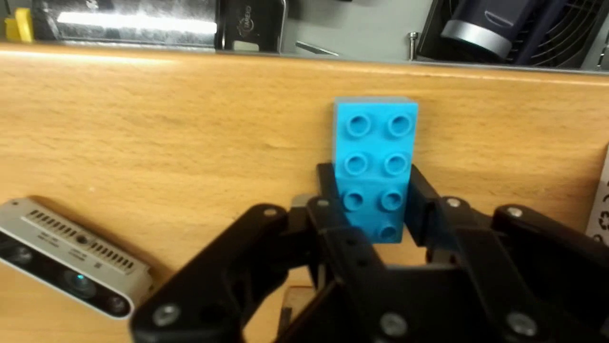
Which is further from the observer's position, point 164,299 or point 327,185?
point 327,185

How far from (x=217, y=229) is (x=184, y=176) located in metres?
0.034

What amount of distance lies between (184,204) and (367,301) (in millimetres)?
136

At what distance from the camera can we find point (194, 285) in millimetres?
85

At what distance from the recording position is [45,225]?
18.1cm

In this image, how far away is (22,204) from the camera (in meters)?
0.183

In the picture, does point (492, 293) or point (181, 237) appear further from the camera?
point (181, 237)

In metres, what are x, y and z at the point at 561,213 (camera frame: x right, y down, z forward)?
(0.125, 0.020, 0.171)

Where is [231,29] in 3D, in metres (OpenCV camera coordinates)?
(-0.063, -0.122, 0.296)

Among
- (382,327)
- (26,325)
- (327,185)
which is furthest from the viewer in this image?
(26,325)

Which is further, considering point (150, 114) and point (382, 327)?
point (150, 114)

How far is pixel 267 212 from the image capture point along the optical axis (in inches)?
4.57

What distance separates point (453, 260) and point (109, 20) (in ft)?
1.087

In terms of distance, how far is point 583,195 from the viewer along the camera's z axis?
16.6 centimetres

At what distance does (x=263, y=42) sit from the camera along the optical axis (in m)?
0.299

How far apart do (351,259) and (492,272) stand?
3.3 cm

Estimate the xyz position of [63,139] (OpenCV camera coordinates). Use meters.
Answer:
(-0.120, -0.016, 0.174)

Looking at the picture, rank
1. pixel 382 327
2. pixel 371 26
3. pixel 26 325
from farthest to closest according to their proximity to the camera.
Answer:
pixel 371 26 > pixel 26 325 > pixel 382 327

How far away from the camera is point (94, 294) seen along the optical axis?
18.7 centimetres

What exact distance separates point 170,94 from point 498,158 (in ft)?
0.510

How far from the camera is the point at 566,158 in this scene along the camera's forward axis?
0.160m

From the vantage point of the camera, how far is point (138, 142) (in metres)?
0.172

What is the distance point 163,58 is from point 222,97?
3.1cm
